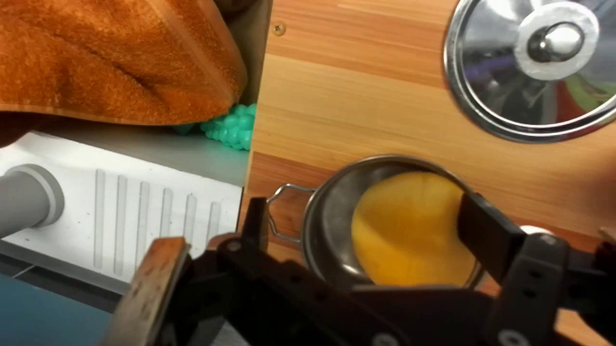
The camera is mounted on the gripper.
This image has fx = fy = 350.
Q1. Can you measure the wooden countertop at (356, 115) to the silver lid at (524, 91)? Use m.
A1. 0.091 m

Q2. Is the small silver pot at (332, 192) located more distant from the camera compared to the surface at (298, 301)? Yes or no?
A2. yes

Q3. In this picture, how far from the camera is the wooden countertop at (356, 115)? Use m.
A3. 0.215 m

